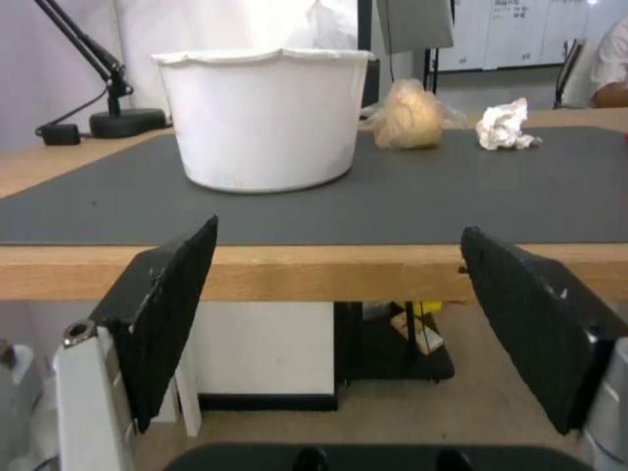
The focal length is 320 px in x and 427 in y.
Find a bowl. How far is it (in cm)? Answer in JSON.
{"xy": [262, 118], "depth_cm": 27.2}
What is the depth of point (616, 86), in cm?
161.4
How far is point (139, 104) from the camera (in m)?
0.85
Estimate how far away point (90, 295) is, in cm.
22.8
